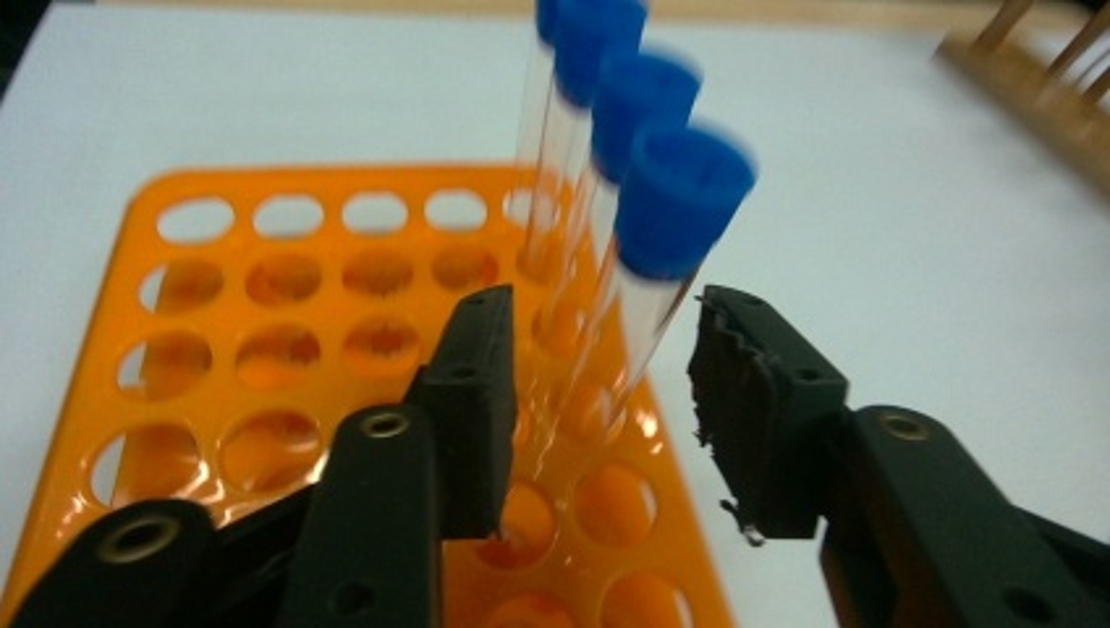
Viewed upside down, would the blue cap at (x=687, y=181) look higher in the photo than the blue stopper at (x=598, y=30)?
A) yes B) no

A) yes

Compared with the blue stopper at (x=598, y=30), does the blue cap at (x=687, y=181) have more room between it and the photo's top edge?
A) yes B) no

A) yes

